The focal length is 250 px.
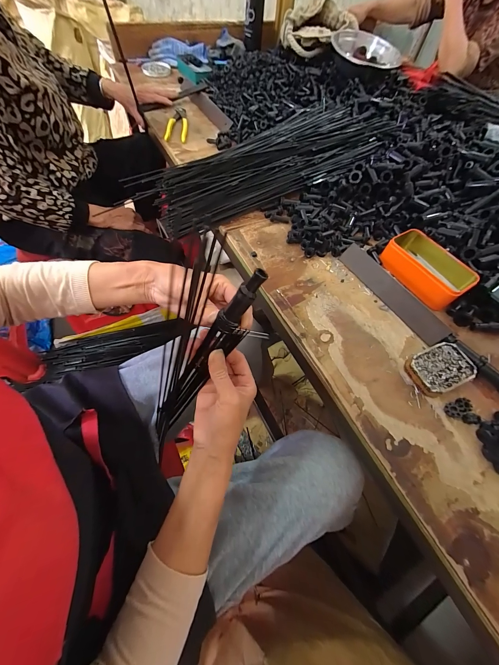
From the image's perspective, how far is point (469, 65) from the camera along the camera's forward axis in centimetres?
91.4

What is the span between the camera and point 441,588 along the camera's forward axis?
2.076ft

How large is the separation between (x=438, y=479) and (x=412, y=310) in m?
0.24

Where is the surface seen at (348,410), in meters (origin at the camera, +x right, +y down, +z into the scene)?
(0.134, 0.105, 0.345)

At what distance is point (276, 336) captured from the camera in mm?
1185

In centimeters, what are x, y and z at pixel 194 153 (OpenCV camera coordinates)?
(-13.7, -44.5, 63.3)

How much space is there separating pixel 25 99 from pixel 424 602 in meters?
1.47

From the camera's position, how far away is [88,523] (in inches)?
12.53

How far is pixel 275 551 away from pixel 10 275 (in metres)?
0.49

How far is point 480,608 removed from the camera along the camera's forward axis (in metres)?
0.25

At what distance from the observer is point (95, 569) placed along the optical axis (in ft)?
0.97

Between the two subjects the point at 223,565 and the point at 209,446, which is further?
the point at 223,565

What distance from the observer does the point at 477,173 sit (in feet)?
1.73

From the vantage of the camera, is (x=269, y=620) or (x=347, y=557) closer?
(x=269, y=620)

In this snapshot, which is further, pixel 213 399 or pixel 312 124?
pixel 312 124

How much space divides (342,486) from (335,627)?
27.2 centimetres

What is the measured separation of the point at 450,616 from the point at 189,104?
1.47 meters

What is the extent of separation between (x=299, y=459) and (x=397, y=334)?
0.25 metres

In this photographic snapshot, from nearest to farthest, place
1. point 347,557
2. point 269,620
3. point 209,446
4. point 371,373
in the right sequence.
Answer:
point 209,446, point 371,373, point 269,620, point 347,557

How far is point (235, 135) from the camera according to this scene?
651mm

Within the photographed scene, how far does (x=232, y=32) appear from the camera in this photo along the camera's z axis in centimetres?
93.7

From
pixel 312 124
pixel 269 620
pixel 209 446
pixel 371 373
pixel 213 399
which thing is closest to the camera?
pixel 209 446

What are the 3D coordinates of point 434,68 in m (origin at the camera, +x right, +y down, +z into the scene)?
(0.607, -0.869, 0.837)
